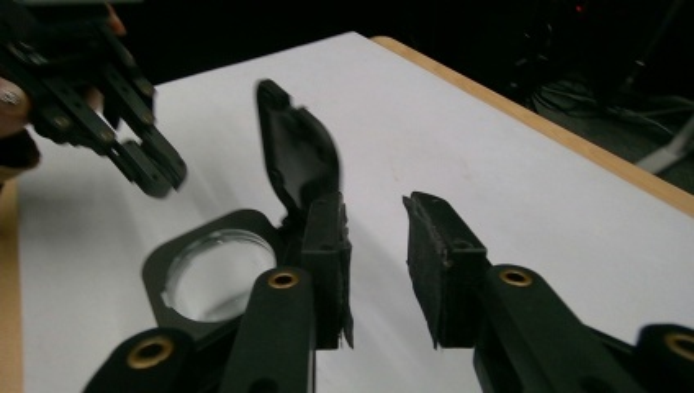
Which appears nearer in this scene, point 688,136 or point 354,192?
point 354,192

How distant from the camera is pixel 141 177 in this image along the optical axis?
229 millimetres

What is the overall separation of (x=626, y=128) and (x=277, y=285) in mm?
1841

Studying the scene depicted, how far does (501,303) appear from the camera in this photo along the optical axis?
0.062 metres

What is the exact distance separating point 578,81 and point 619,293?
1.705 meters

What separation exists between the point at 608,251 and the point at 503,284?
29.7cm

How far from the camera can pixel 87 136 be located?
0.722 feet

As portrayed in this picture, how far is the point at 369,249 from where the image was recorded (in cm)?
29.6

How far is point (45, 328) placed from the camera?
251 mm

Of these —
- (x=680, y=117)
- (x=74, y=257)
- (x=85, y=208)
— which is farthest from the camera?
(x=680, y=117)

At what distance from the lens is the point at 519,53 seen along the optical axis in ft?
4.881

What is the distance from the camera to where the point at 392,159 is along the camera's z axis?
0.376 m

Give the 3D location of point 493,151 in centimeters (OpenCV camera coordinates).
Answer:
(15.9, -4.8, 38.4)

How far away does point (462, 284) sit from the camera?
0.240 ft

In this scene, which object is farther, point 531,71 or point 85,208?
point 531,71

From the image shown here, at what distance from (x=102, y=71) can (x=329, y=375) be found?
9.65 inches

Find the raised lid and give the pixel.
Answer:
(297, 156)

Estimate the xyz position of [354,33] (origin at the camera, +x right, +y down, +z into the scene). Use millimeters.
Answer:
(13, -275, 601)
